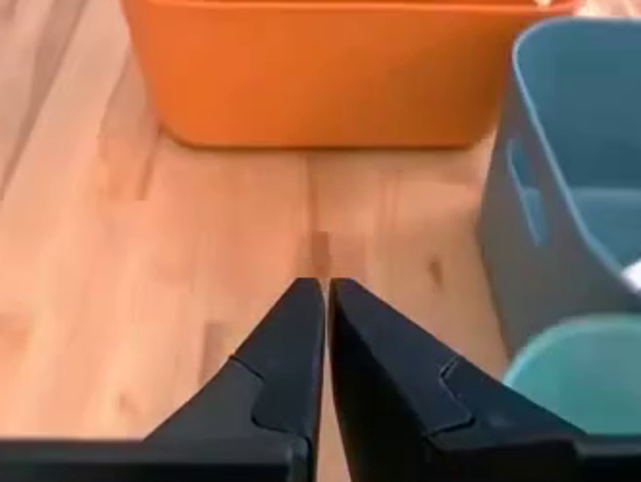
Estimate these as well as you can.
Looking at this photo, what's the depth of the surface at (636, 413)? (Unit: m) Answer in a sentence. The surface at (636, 413) has a depth from the camera of 0.229 m.
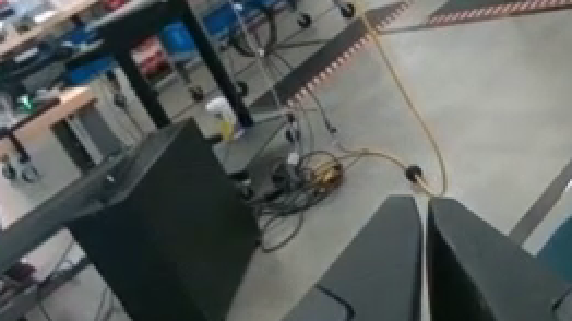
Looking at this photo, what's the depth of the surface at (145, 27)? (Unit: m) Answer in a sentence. The surface at (145, 27) has a depth from the camera of 3.294 m.
